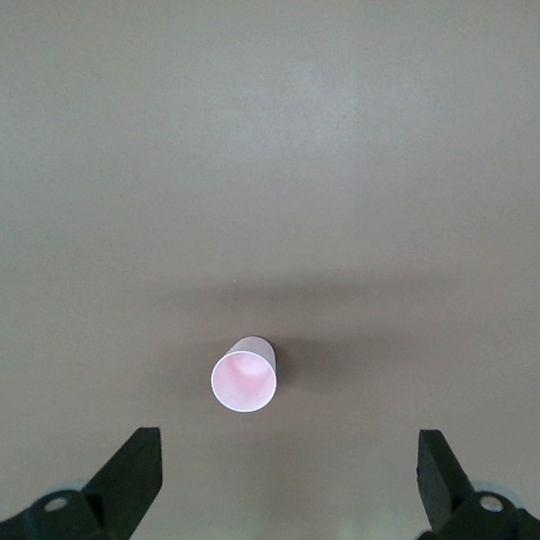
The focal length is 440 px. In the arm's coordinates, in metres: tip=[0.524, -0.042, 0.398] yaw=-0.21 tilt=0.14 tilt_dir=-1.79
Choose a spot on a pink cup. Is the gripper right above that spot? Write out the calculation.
Pink cup: at (244, 376)
Spot straight below the gripper: (311, 252)
Error right in the picture: about -0.092 m
Error up in the picture: about -0.160 m
Picture right, in the arm's axes = (cos(yaw), sin(yaw)) = (cos(-0.21), sin(-0.21)) = (0.978, -0.208)
Picture up, in the arm's axes = (-sin(yaw), cos(yaw)) = (0.208, 0.978)
Move = error right * picture right + error up * picture up = -0.092 * (0.978, -0.208) + (-0.160) * (0.208, 0.978) = (-0.123, -0.137) m
Goal = tip + move = (0.524, -0.042) + (-0.123, -0.137) = (0.401, -0.179) m
Length of the move = sqrt((-0.123)^2 + (-0.137)^2) = 0.184 m
Lined up (within 0.02 m)? 0.184 >= 0.02, so no
